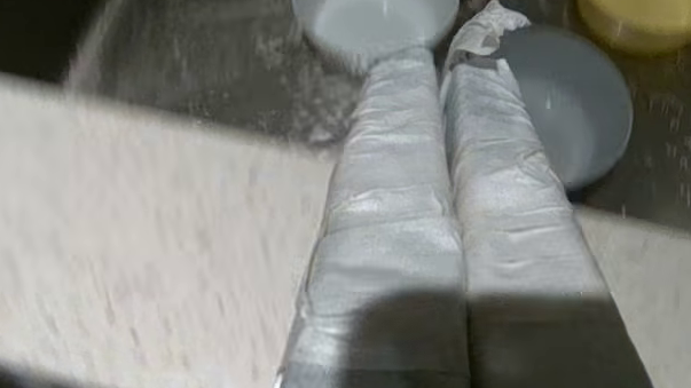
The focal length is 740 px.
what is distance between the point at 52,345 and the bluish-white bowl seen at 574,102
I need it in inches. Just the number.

15.3

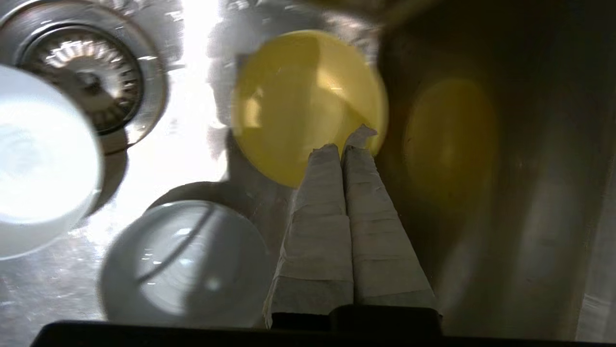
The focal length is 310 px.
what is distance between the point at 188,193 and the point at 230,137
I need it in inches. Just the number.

2.4

